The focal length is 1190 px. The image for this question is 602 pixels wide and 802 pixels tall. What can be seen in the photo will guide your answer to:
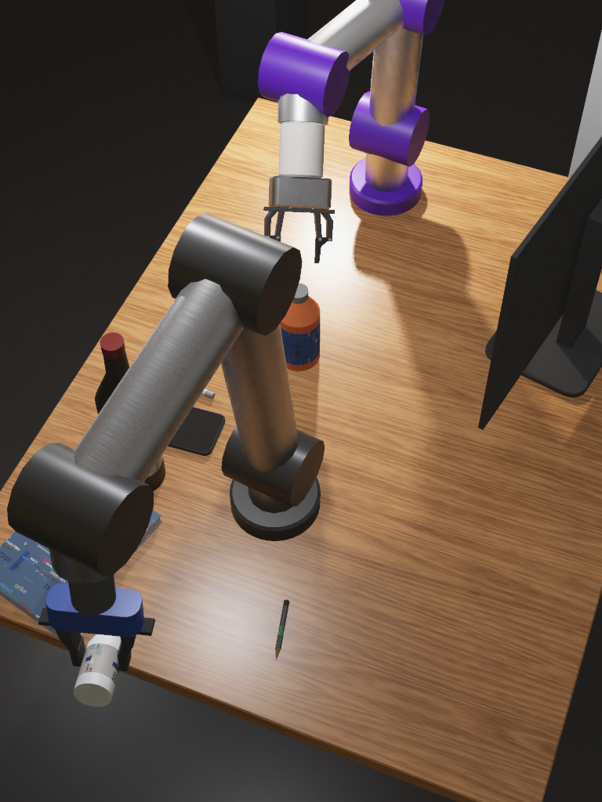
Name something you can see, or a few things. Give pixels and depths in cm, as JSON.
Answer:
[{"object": "bottle", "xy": [98, 671], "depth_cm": 129.7}]

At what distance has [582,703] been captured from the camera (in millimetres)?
2480

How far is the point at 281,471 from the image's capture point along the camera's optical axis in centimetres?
155.8

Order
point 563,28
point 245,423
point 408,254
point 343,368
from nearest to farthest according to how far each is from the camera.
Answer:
point 245,423, point 343,368, point 408,254, point 563,28

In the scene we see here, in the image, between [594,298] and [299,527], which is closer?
[299,527]

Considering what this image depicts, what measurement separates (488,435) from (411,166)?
56.0 cm

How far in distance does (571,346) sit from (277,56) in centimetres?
63.1

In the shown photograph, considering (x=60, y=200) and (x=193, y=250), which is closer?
(x=193, y=250)

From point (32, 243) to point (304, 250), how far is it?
1503 mm

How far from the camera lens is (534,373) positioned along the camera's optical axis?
183.1cm

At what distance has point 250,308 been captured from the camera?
3.930 ft

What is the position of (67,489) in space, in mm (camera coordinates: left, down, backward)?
(222, 85, -1132)

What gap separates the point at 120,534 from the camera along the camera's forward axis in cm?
115.0

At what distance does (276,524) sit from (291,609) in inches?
4.72

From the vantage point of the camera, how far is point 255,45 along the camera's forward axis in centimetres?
348.8

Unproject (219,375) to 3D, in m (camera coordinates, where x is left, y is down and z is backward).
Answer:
(0.127, -0.040, -1.846)

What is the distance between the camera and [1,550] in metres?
1.641

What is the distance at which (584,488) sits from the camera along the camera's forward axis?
67.58 inches
